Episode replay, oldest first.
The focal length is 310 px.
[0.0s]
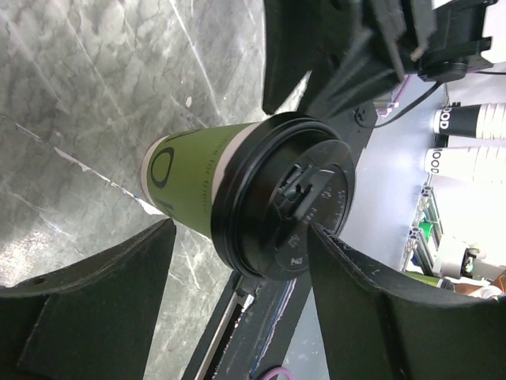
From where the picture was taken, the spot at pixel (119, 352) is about 9.1 cm away.
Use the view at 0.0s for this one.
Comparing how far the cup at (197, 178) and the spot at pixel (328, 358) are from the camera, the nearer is the spot at pixel (328, 358).
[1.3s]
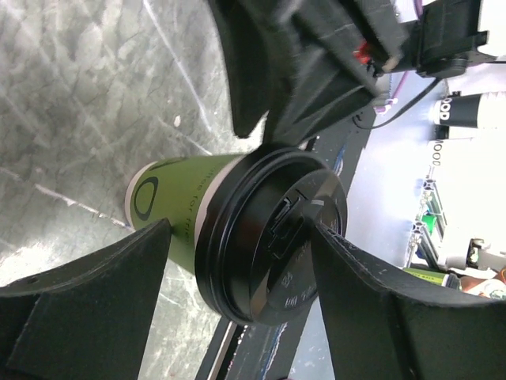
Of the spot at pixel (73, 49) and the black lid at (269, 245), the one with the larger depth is the spot at pixel (73, 49).
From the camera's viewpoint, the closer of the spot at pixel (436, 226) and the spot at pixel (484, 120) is the spot at pixel (484, 120).
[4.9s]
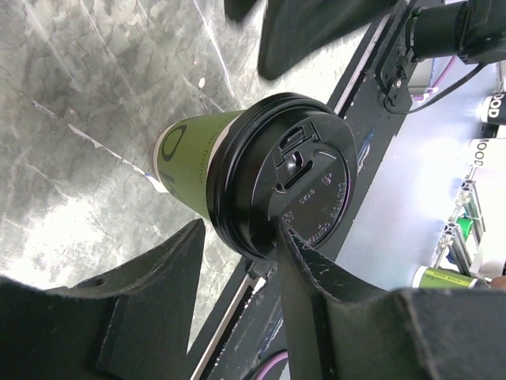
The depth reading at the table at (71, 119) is 19.2 cm.
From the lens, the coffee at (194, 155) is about 17.0 cm away.
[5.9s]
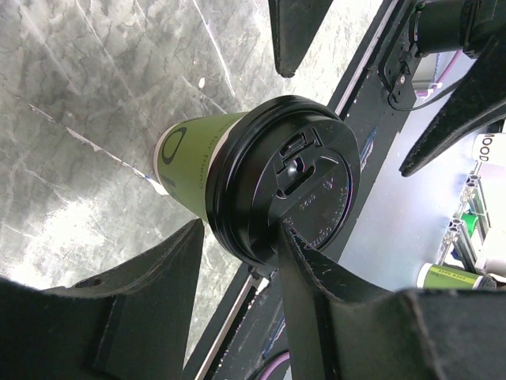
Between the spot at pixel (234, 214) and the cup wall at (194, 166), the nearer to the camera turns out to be the spot at pixel (234, 214).
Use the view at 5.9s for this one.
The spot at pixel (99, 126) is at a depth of 20.0 cm.
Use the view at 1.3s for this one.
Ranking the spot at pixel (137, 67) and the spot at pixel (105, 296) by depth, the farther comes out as the spot at pixel (137, 67).
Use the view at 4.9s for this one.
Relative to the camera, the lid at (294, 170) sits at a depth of 14.2 cm.
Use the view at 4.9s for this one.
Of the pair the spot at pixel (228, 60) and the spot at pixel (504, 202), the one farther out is the spot at pixel (504, 202).
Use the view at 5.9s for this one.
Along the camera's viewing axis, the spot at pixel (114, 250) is 22.3 cm out.
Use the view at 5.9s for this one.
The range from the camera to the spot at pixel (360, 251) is 45.0 cm.
